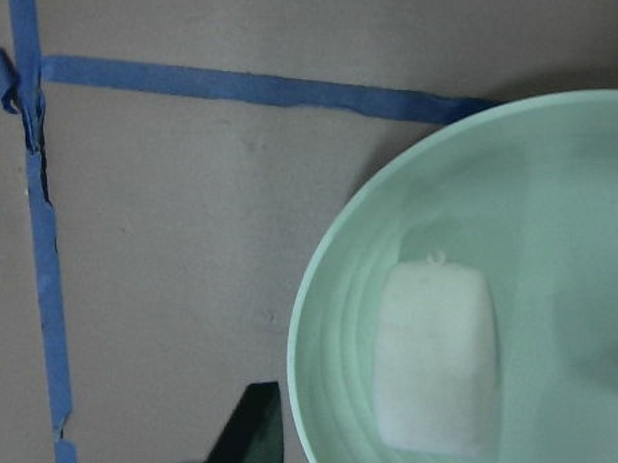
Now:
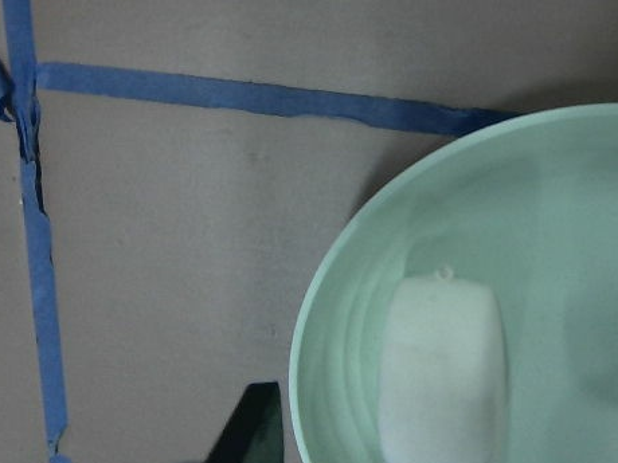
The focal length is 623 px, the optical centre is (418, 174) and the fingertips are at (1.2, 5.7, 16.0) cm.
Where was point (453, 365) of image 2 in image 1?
[444, 345]
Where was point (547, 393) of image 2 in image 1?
[537, 375]
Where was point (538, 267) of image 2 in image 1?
[527, 252]
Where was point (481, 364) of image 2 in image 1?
[471, 343]
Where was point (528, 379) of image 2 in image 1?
[519, 360]
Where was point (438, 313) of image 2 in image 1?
[430, 295]
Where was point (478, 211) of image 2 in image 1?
[469, 197]
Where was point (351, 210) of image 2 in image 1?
[346, 197]
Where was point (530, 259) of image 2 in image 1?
[519, 244]
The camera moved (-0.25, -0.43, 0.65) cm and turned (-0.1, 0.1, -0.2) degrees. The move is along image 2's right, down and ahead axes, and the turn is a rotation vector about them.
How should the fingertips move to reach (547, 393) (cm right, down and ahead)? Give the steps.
Match in image 1: (537, 375)
Lens distortion: small
Corrected for the turn = (537, 375) rotated by (0.1, -0.1, 0.2) degrees = (535, 374)
Parallax in y = 374 - 393 = -19 px
Pixels from centre = 374 - 174 = 200 px
Depth = (focal length * move down - pixels from centre * move ahead) / parallax = (623 * (-0.43) - 200 * 0.65) / (-19) = (-267.89 - 130) / (-19) = -397.89 / (-19) = 20.9 cm
Right of the camera = (x - centre x) * depth / focal length = (547 - 418) * 20.9 / 623 = 4.3 cm
Down from the camera = (y - centre y) * depth / focal length = (393 - 174) * 20.9 / 623 = 7.3 cm
From the fingertips = (right, down, depth) - fingertips = (4.3, 7.3, 20.9) - (1.2, 5.7, 16.0) = (3.1, 1.6, 4.9) cm
Between the fingers? no
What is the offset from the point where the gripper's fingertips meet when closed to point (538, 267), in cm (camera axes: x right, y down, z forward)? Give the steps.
Match in image 1: (527, 252)
Lens distortion: small
Corrected for the turn = (527, 252) rotated by (0.1, -0.1, 0.2) degrees = (526, 251)
Parallax in y = 251 - 267 = -16 px
Pixels from centre = 251 - 174 = 77 px
Depth = (focal length * move down - pixels from centre * move ahead) / parallax = (623 * (-0.43) - 77 * 0.65) / (-16) = (-267.89 - 50.05) / (-16) = -317.94 / (-16) = 19.9 cm
Right of the camera = (x - centre x) * depth / focal length = (538 - 418) * 19.9 / 623 = 3.8 cm
Down from the camera = (y - centre y) * depth / focal length = (267 - 174) * 19.9 / 623 = 3.0 cm
From the fingertips = (right, down, depth) - fingertips = (3.8, 3.0, 19.9) - (1.2, 5.7, 16.0) = (2.6, -2.7, 3.9) cm
Between the fingers? no
